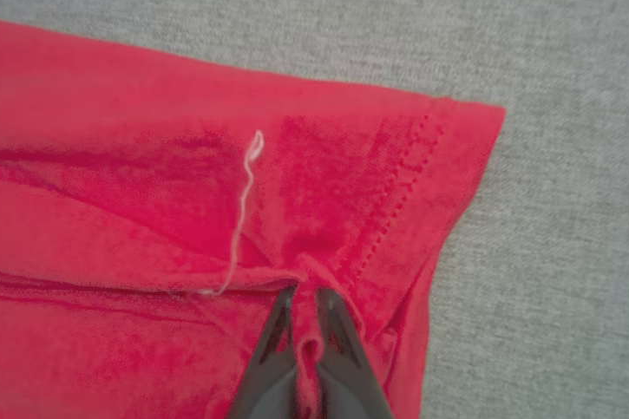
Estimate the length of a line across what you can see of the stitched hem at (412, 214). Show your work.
Real span ≈ 1.8 cm
Opposite edges: (386, 203), (449, 231)
Span in pixels = √((449 − 386)² + (231 − 203)²) = 69 px
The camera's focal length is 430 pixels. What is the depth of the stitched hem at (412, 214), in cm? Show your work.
Distance from the camera = focal length × real span / span in pixels = 430 × 1.8 / 69 = 11.2 cm
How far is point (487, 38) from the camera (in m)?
0.12
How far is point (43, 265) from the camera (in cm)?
12.4
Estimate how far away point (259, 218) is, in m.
0.11
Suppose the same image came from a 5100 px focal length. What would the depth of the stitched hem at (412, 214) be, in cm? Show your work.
Distance from the camera = focal length × real span / span in pixels = 5100 × 1.8 / 69 = 133.0 cm
